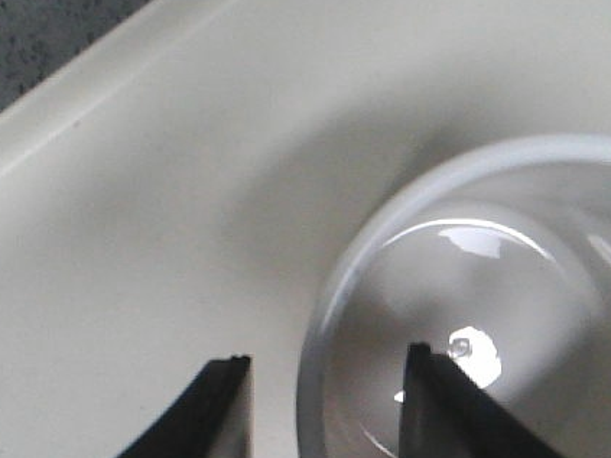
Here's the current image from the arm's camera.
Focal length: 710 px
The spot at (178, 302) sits 205 mm from the camera.
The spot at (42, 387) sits 204 mm from the camera.
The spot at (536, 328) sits 200 mm from the camera.
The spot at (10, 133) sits 198 mm from the camera.
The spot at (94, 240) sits 205 mm from the camera.
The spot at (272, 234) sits 205 mm from the camera.
